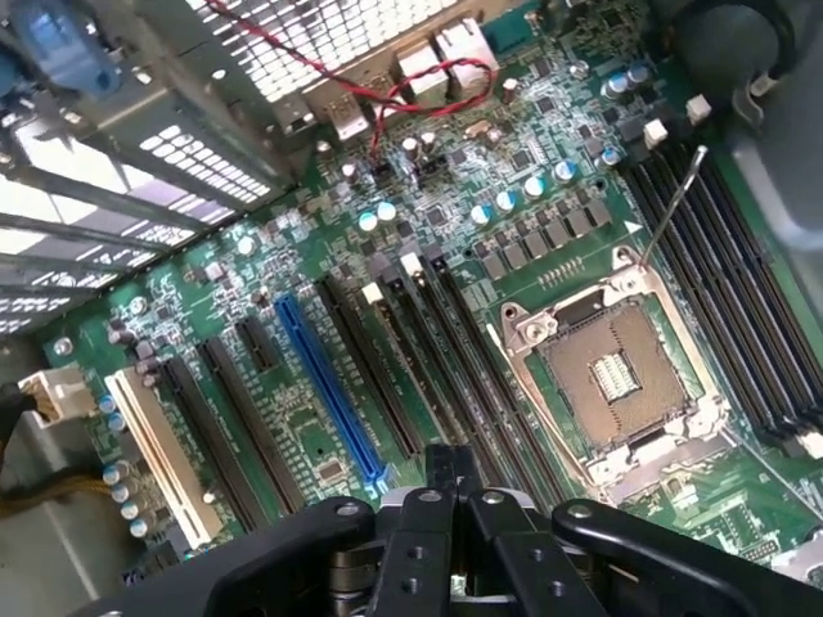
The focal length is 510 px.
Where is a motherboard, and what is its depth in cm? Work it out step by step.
Location: (453, 288)
Opposite edges: (137, 536), (762, 221)
Span in pixels = √((762 − 137)² + (536 − 221)²) = 700 px
True span ≈ 31.6 cm
Distance from the camera = focal length × true span / span in pixels = 510 × 31.6 / 700 = 23.0 cm
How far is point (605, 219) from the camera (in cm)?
21.9
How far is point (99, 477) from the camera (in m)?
0.234
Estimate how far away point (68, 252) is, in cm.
18.3
